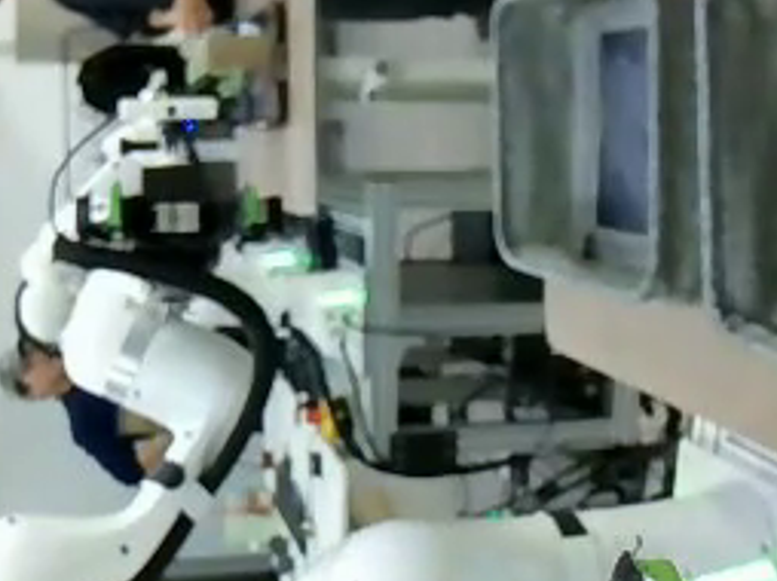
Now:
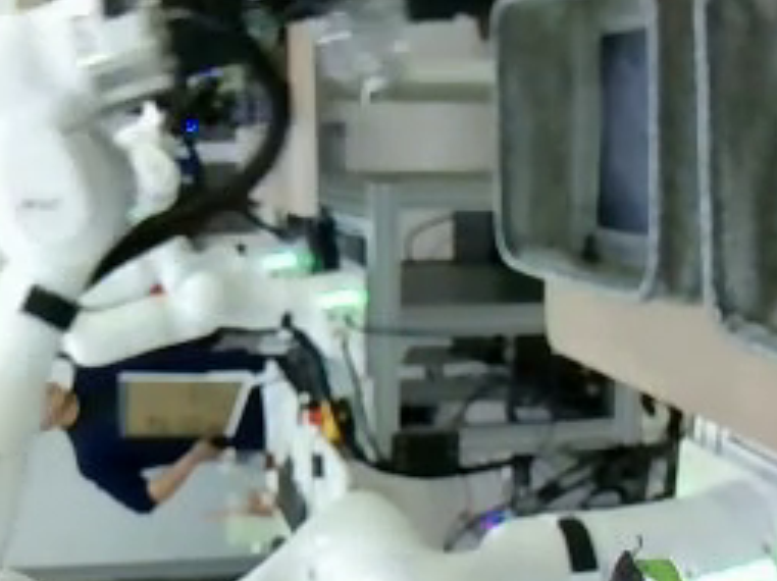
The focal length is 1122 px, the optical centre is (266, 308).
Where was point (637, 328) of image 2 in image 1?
[636, 328]
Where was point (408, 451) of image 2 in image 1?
[406, 450]
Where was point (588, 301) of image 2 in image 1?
[587, 300]
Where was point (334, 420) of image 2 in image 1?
[332, 419]
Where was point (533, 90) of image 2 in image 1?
[533, 88]
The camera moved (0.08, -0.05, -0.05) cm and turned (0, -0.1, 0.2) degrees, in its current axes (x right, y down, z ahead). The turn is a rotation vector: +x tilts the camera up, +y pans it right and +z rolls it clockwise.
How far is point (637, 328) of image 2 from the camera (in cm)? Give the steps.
In image 1: (636, 328)
Lens distortion: too large to triangulate
Depth: about 87.6 cm
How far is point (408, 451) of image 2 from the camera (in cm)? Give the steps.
In image 1: (406, 450)
Lens distortion: small
With the camera's turn undone = (406, 450) rotated by (0, 0.1, -0.2) degrees = (408, 450)
Disparity in y = 450 - 451 = -1 px, too small to triangulate
Depth: about 252.6 cm
